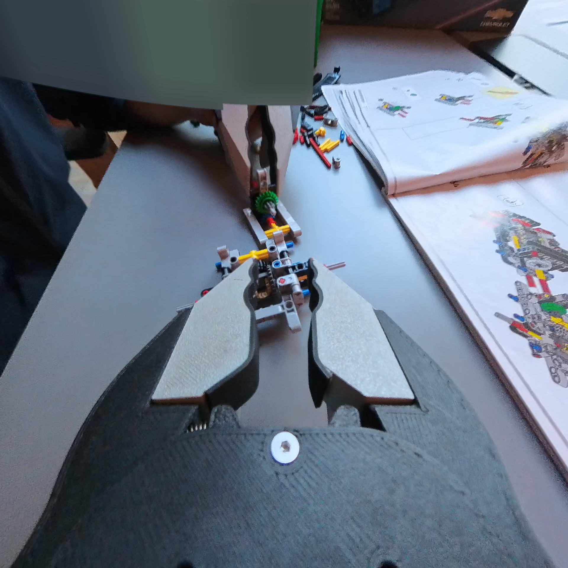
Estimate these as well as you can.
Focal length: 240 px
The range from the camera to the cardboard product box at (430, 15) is 0.471 m.
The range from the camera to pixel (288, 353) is 0.170 m.
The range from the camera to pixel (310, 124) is 0.335 m.
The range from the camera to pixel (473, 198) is 0.228 m.
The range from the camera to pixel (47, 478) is 0.143 m.
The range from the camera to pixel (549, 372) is 0.147 m.
